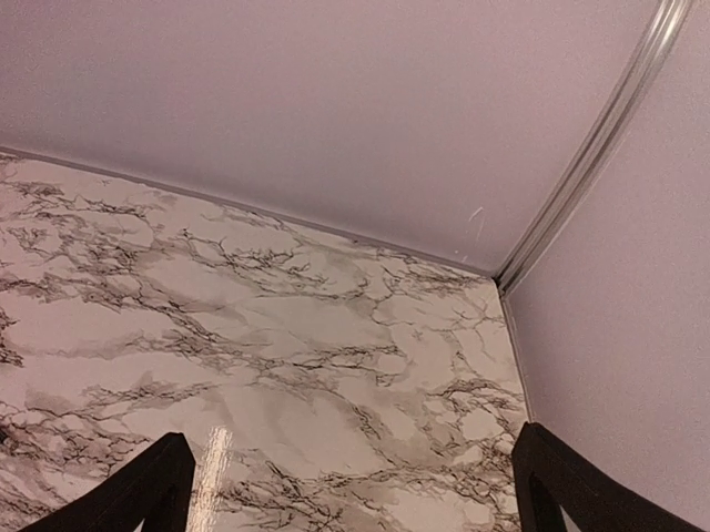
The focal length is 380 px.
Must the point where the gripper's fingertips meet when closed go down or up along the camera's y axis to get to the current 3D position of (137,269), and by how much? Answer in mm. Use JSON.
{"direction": "up", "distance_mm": 44}

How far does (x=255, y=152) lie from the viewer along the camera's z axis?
0.507 metres

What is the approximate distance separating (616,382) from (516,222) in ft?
0.969

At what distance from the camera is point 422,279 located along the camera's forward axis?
1.755ft

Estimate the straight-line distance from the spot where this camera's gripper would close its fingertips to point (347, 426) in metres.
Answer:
0.271

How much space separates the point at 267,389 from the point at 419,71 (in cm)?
39.8

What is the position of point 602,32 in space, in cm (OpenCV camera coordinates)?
(32.9, -29.6, 35.1)

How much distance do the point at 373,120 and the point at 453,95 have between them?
108mm

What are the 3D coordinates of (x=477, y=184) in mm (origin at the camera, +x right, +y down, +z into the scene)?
(188, -113, 519)

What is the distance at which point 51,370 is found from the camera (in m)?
0.278

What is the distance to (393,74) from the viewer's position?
42.7 centimetres

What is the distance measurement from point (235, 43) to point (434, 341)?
445 millimetres

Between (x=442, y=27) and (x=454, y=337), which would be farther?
(x=454, y=337)

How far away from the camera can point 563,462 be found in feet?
0.230

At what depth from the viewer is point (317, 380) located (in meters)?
0.372

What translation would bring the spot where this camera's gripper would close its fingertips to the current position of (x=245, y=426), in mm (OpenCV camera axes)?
(-92, 95, 220)

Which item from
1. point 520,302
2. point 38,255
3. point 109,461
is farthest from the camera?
point 520,302

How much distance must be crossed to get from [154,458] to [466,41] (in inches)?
19.00

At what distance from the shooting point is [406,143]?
48.8 centimetres

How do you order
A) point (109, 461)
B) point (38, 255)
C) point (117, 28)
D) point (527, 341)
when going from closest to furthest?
1. point (109, 461)
2. point (38, 255)
3. point (117, 28)
4. point (527, 341)

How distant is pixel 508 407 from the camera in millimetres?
412

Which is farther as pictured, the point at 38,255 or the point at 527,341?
the point at 527,341

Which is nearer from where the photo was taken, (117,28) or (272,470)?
(272,470)

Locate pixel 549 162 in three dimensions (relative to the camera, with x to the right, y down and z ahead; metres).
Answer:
(0.292, -0.145, 0.484)

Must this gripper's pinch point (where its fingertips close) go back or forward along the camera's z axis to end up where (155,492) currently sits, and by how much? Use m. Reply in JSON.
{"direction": "back", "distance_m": 0.023}

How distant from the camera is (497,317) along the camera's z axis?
525 millimetres

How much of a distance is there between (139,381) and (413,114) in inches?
17.16
